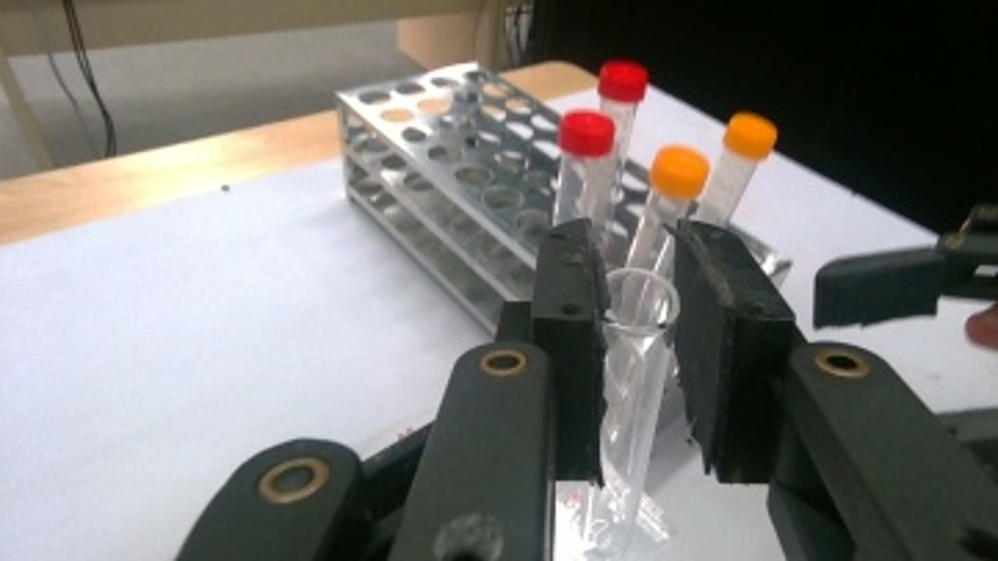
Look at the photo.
Prompt: How wide is the red cap seen at <587, 125> where the fingers would close on it? Round it.
Response: 2cm.

Prompt: Give the depth of the orange-capped tube seen at <750, 136> relative to the camera. Round it.
Response: 25cm.

